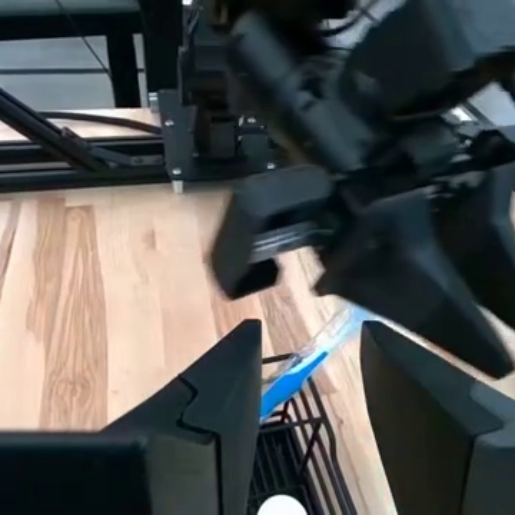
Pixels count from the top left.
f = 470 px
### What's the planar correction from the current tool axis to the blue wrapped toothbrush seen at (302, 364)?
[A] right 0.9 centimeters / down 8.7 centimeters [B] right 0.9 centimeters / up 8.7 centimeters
A

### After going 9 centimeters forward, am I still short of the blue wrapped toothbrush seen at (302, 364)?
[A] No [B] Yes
B

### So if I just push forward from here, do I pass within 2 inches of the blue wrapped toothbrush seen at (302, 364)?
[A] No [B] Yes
A

